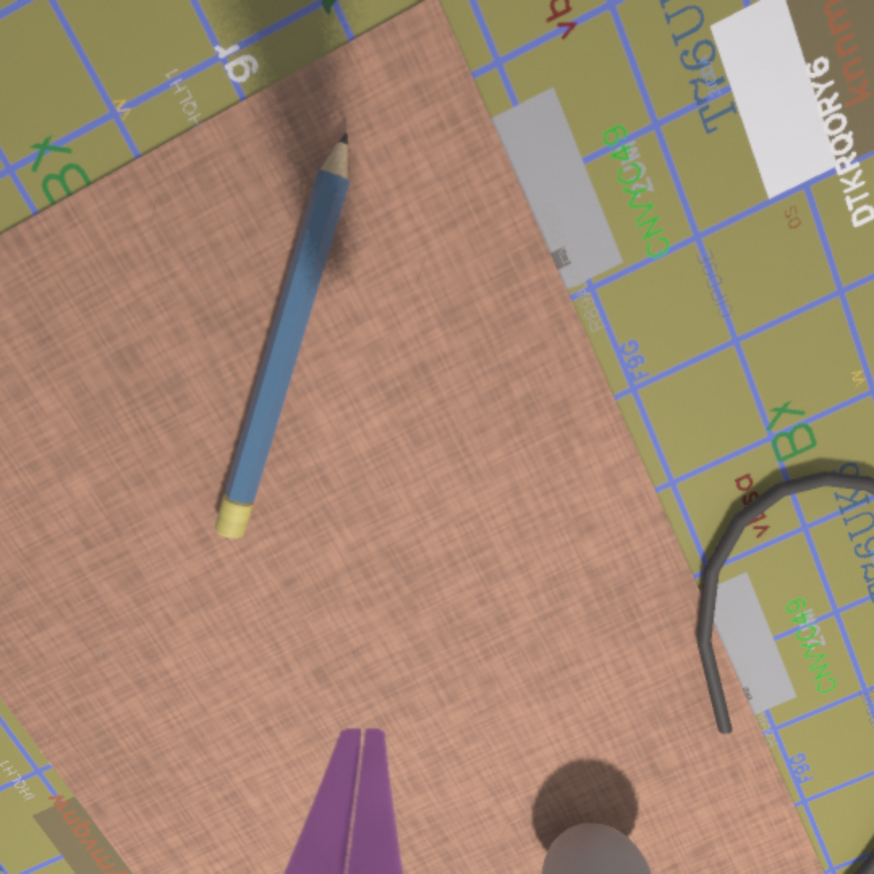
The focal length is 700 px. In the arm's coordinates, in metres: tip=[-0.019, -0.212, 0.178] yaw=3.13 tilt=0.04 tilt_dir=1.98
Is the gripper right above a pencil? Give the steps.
Pencil: pixel (285, 340)
Spot straight below the gripper: (381, 544)
Error right in the image ≈ -0.031 m
Error up in the image ≈ 0.076 m
Image right, in the arm's axes = (cos(yaw), sin(yaw)) = (cos(3.13), sin(3.13)) = (-1.000, 0.012)
Image up, in the arm's axes = (-sin(yaw), cos(yaw)) = (-0.012, -1.000)
Move = error right · image right + error up · image up = -0.031 · (-1.000, 0.012) + 0.076 · (-0.012, -1.000) = (0.030, -0.076) m
Goal = tip + move = (-0.019, -0.212) + (0.030, -0.076) = (0.011, -0.288) m
Length of the move = √(0.030² + (-0.076)²) = 0.082 m
Lined up (within 0.02 m)? 0.082 ≥ 0.02, so no
